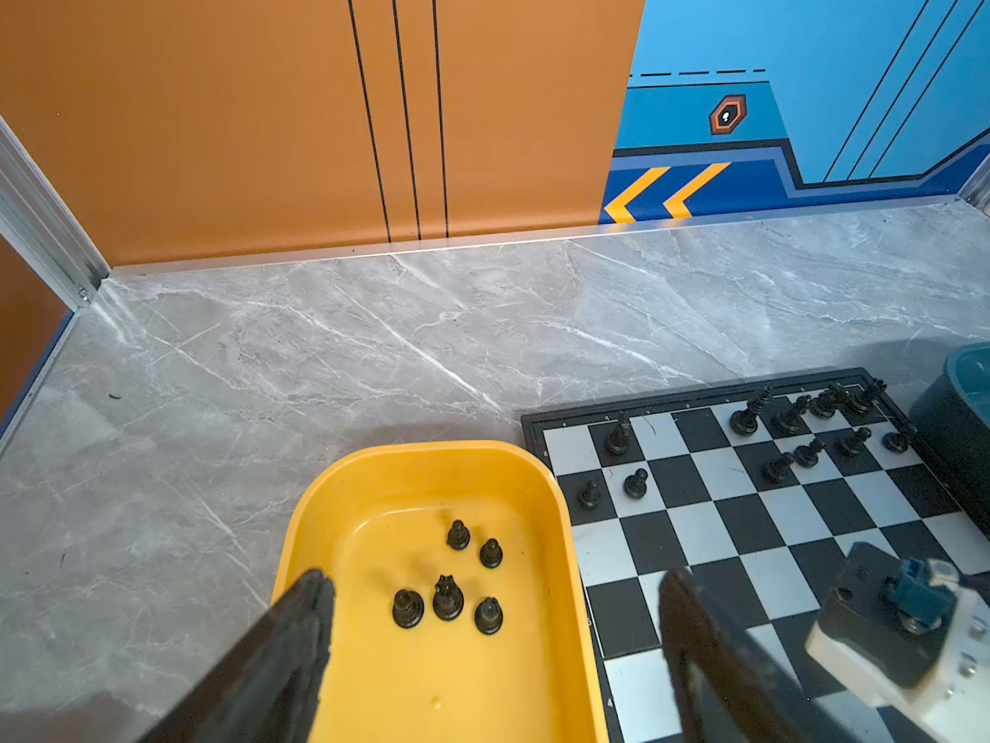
Determine the vertical component, in the gripper camera image, of the yellow tray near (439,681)'s offset from the gripper's pointing line. I need it in inches.
down by 8
Is the yellow tray right of the gripper or left of it?
left
If the gripper moves 7 inches in the direction it points, is it still short of the yellow tray, or not? (Y/N)
N
